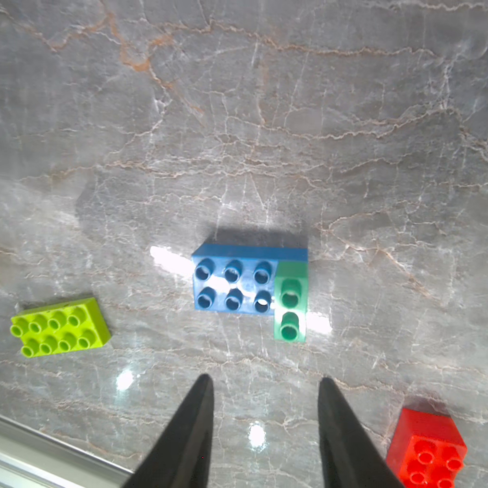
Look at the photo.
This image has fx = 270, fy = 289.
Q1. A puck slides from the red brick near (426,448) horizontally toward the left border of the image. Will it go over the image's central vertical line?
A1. yes

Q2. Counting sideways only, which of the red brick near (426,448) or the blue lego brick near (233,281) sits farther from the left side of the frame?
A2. the red brick

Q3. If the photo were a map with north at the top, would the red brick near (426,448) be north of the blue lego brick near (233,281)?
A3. no

